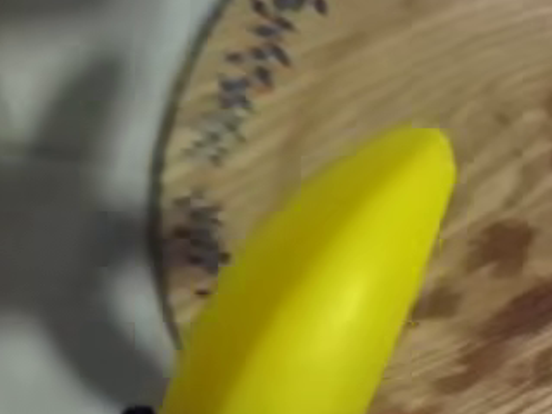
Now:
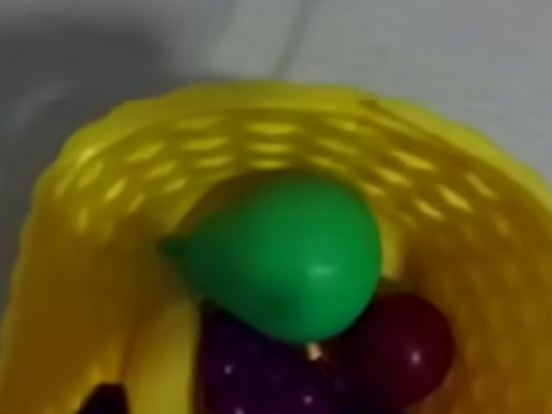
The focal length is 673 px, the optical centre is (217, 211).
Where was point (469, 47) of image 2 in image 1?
out of view
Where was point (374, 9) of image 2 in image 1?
out of view
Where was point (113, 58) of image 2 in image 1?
out of view
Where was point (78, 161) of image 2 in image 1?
out of view
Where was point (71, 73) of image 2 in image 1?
out of view
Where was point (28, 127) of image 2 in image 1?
out of view
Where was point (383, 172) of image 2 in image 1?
out of view
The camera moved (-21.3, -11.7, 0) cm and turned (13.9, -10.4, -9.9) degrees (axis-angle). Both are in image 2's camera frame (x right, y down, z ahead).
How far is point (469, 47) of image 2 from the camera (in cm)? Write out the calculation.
Match in image 1: out of view, so can't triangulate
Depth: about 32.2 cm
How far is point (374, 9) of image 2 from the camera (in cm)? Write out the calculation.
Match in image 1: out of view, so can't triangulate
Depth: about 32.7 cm
